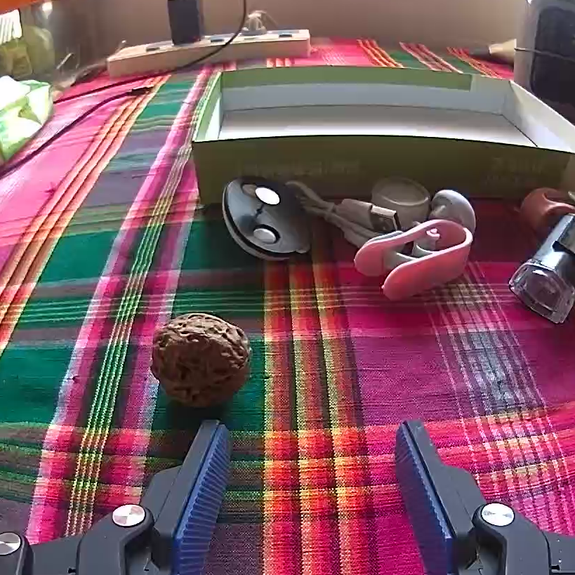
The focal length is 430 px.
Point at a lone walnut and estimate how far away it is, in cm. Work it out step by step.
Pixel: (201, 358)
Edges: (151, 358), (250, 363)
Span in the image = √((250 - 151)² + (363 - 358)²) = 99 px
Real span ≈ 3.0 cm
Depth = focal length · real span / span in the image = 430 · 3.0 / 99 = 13.0 cm
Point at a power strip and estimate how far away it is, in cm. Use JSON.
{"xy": [207, 49], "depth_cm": 42.9}
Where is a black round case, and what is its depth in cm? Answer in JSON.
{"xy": [267, 221], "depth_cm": 17.7}
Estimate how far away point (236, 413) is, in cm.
13.4
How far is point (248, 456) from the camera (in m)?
0.124
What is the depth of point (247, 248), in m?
0.170
